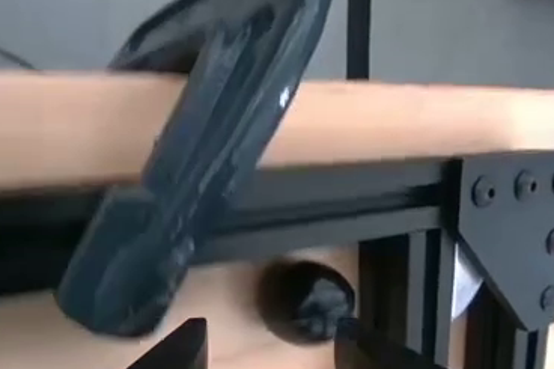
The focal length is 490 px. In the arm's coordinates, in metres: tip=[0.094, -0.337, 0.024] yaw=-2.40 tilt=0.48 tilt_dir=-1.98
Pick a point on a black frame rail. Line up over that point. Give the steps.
Black frame rail: at (387, 205)
Spot straight below the gripper: (221, 300)
Error right in the picture ≈ 0.043 m
Error up in the picture ≈ 0.027 m
Picture right, in the arm's axes = (cos(yaw), sin(yaw)) = (cos(-2.40), sin(-2.40)) = (-0.737, -0.675)
Picture up, in the arm's axes = (-sin(yaw), cos(yaw)) = (0.675, -0.737)
Move = error right * picture right + error up * picture up = 0.043 * (-0.737, -0.675) + 0.027 * (0.675, -0.737) = (-0.013, -0.049) m
New position = tip + move = (0.094, -0.337) + (-0.013, -0.049) = (0.081, -0.386) m
Length of the move = sqrt((-0.013)^2 + (-0.049)^2) = 0.051 m
Lined up before moving (within 0.02 m)? 0.051 >= 0.02, so no
